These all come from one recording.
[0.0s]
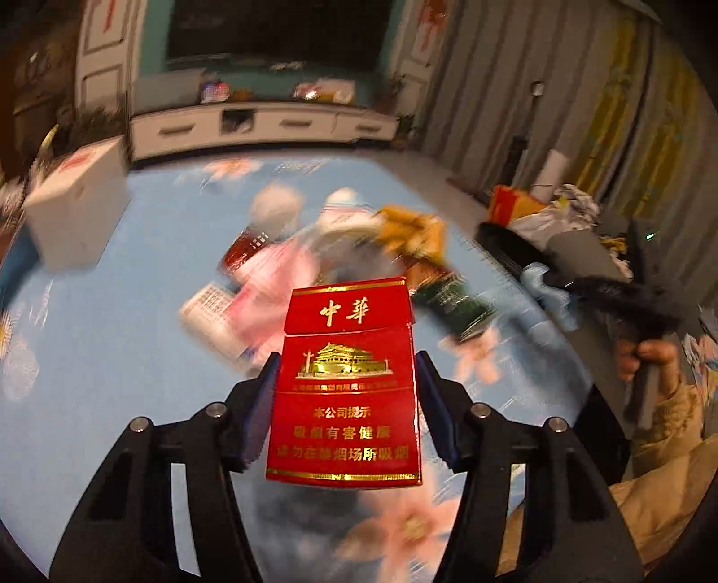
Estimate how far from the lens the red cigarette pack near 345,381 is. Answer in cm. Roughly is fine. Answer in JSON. {"result_cm": 10}
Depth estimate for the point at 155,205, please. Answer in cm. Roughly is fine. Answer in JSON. {"result_cm": 36}
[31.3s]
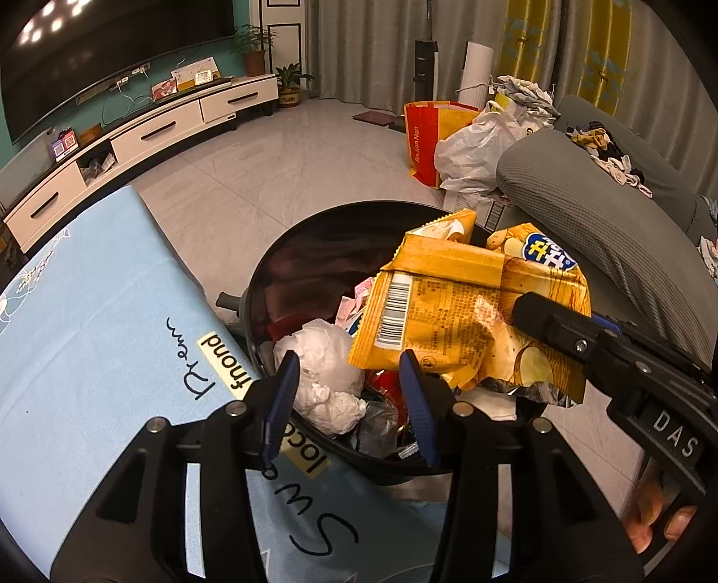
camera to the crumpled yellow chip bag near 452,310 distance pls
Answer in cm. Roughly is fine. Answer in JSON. {"result_cm": 12}
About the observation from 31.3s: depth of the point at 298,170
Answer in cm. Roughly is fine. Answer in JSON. {"result_cm": 111}
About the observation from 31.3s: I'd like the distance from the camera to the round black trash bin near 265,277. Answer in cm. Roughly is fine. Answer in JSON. {"result_cm": 18}
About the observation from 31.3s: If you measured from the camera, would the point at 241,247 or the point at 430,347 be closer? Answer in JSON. {"result": "point at 430,347"}
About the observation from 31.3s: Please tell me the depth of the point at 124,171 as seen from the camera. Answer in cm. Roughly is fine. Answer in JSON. {"result_cm": 111}
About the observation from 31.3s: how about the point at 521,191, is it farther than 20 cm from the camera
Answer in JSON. {"result": true}
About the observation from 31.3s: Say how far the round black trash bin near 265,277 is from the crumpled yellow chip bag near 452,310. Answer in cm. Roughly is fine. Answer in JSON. {"result_cm": 12}
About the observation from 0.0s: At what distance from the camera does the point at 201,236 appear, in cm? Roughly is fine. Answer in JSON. {"result_cm": 33}
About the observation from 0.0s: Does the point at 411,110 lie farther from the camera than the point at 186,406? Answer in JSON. {"result": true}
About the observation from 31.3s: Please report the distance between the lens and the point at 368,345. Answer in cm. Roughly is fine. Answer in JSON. {"result_cm": 13}
